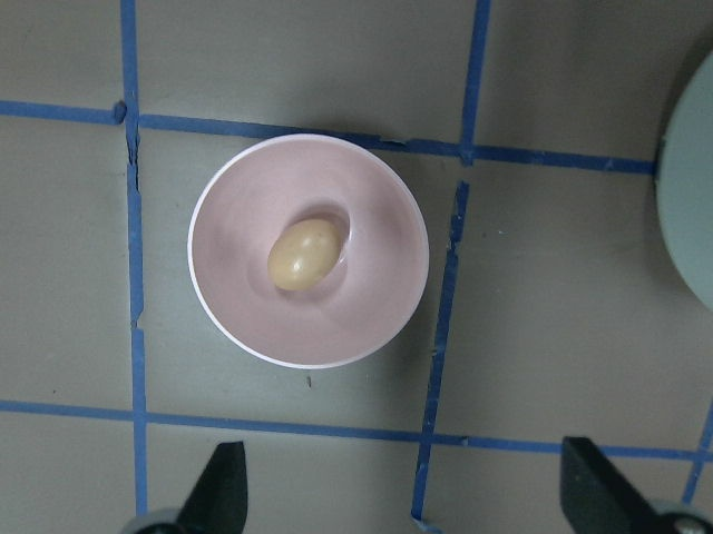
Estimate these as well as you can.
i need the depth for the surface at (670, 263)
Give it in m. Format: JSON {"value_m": 0.395}
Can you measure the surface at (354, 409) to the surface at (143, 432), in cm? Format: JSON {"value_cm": 17.9}
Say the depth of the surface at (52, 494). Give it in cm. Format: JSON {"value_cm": 45.0}
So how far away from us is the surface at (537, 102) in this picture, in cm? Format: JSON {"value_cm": 36.3}
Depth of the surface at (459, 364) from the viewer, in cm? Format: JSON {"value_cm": 41.9}
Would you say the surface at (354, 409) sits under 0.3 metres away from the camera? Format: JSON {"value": false}
